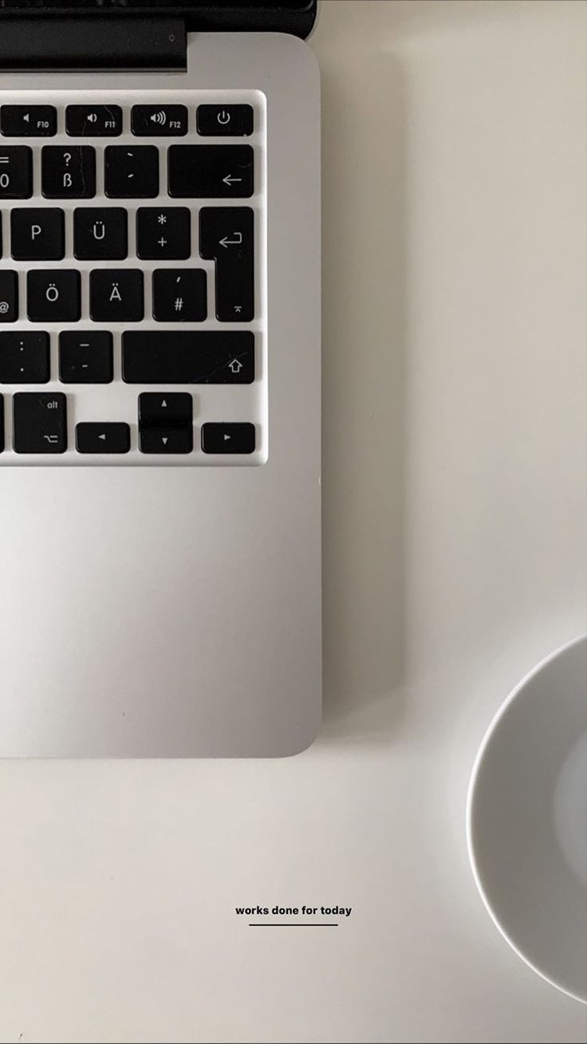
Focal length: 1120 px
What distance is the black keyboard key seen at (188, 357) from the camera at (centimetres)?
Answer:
Somewhere near 33.9 centimetres.
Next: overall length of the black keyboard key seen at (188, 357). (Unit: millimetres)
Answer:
close to 40 millimetres
